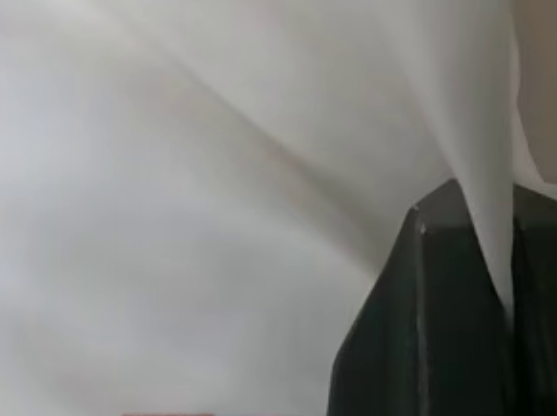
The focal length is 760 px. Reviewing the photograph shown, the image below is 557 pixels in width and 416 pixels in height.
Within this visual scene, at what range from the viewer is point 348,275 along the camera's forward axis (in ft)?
0.303

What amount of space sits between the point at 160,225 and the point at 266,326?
0.018 meters

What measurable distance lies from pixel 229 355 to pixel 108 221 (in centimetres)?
2.3

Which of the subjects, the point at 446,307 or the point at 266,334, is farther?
the point at 266,334

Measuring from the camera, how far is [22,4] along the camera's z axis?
102 mm

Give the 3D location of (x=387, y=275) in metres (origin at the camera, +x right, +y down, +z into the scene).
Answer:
(0.010, 0.006, 0.070)

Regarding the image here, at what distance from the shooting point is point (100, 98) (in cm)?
10.0

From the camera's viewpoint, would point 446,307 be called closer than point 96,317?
Yes

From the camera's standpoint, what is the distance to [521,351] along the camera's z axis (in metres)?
0.063

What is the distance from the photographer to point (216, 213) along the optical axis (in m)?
0.096

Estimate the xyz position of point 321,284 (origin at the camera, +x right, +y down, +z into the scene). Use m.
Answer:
(0.005, 0.009, 0.094)

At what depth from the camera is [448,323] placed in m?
0.063

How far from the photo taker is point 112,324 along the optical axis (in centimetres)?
10.2

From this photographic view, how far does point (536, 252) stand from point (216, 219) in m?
0.043

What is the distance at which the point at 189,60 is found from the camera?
3.76 inches

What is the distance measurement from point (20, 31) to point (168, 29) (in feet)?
0.068

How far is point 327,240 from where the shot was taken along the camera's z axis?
93mm

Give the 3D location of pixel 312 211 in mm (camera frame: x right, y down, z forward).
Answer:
(4, 0, 93)

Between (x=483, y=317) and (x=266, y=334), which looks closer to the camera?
(x=483, y=317)
